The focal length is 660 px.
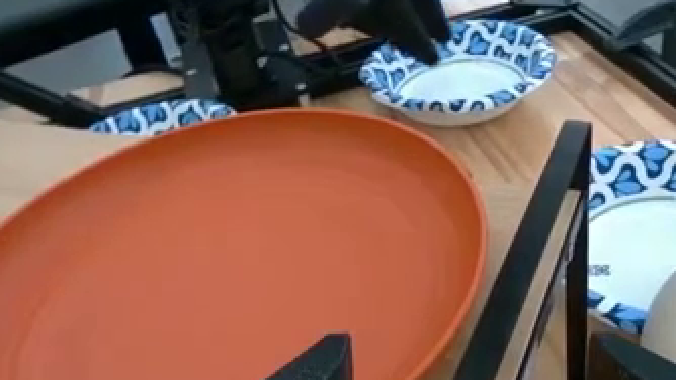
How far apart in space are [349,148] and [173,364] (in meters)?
0.12

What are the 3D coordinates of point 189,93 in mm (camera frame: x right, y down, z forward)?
(-153, -99, 724)

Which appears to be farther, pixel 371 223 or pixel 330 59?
pixel 330 59

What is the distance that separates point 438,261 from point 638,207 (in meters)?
0.28

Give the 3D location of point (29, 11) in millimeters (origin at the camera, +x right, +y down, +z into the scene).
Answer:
(-398, -231, 930)

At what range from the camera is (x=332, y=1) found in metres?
0.44

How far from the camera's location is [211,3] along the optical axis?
0.63 meters

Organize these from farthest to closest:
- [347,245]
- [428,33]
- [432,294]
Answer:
[428,33] → [347,245] → [432,294]

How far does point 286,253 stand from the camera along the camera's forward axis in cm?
27.1

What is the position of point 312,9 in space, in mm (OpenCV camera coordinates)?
(-15, -119, 450)

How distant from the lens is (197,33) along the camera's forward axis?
660mm

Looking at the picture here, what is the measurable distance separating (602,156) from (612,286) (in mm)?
102

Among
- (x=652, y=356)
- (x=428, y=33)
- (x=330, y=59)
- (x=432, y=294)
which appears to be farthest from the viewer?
(x=330, y=59)

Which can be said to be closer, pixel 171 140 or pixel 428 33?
pixel 171 140

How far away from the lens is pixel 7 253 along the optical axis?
0.889 feet

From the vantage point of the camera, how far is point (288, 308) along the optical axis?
0.25m

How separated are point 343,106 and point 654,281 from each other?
14.77 inches

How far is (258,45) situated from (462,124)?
0.744 feet

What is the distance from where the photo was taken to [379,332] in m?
0.22

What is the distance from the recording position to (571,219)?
0.22m

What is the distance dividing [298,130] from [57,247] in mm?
112

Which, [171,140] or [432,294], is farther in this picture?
[171,140]

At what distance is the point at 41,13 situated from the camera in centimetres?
92.7
